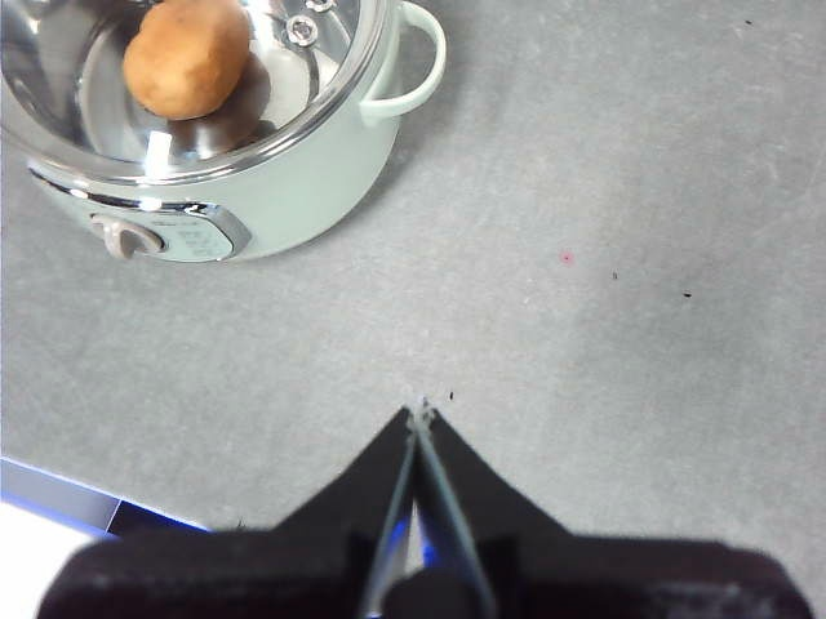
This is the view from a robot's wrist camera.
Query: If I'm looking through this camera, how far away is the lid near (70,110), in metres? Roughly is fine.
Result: 0.37 m
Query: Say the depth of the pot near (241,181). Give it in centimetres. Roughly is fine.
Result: 30 cm
